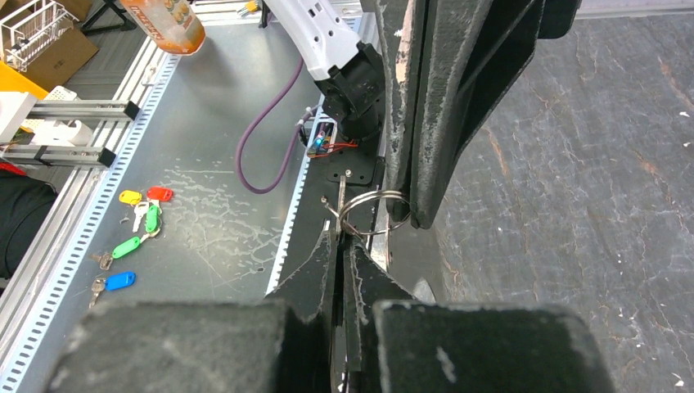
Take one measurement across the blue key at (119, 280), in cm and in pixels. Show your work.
True size ≈ 4.8 cm
Endpoints: (105, 284), (135, 277)
Size in pixels = sqrt((135 - 105)^2 + (284 - 277)^2) = 31 px
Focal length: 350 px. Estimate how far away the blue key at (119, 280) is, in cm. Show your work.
Depth = focal length * true size / size in pixels = 350 * 4.8 / 31 = 54.2 cm
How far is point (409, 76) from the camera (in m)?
0.090
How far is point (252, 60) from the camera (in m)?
0.683
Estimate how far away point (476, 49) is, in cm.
10.0
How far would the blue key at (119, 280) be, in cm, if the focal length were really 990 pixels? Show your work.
Depth = focal length * true size / size in pixels = 990 * 4.8 / 31 = 153.3 cm
